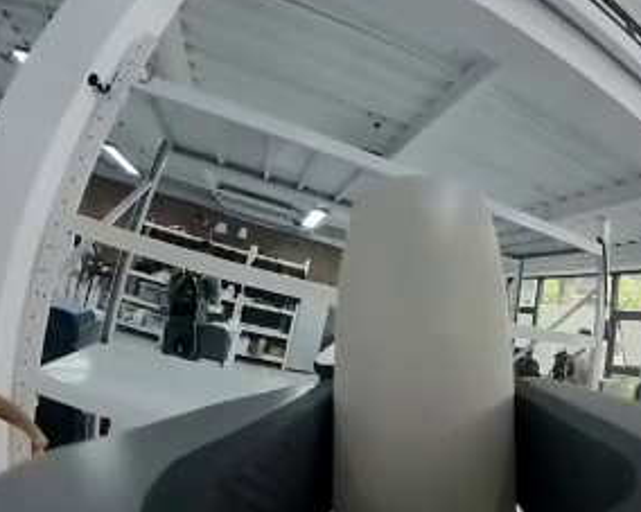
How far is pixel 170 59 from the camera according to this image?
7.367 ft

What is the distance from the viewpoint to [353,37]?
176.0 centimetres

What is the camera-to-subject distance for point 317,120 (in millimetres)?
2854

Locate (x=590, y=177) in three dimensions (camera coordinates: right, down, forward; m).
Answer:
(2.336, -0.678, 2.314)

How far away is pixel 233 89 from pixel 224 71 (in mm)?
242

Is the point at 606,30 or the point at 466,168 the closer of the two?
the point at 606,30

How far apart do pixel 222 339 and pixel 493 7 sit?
3849mm

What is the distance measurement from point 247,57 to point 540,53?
1.929 meters

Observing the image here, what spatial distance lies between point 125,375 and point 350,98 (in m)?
2.183

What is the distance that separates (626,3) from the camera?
1.915 metres

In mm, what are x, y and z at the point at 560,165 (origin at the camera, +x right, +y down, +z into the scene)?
(1997, -756, 2320)

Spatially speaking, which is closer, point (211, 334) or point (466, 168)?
point (466, 168)

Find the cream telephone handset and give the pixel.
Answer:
(416, 303)

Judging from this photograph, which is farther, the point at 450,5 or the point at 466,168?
the point at 466,168

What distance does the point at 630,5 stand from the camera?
6.304 ft

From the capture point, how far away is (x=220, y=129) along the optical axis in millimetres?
1064

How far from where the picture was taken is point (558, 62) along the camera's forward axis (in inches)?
43.41

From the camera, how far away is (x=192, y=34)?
2122mm
